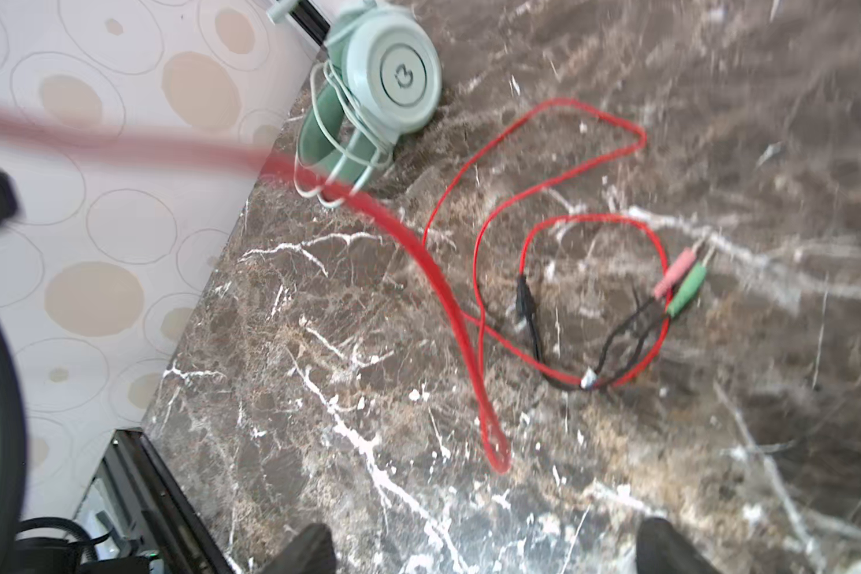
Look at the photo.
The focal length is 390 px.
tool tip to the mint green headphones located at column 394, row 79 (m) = 0.415
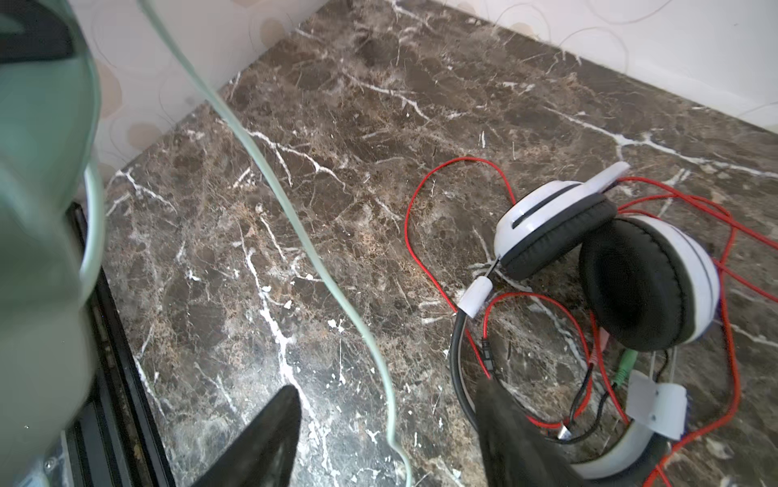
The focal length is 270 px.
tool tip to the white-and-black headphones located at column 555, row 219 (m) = 0.187
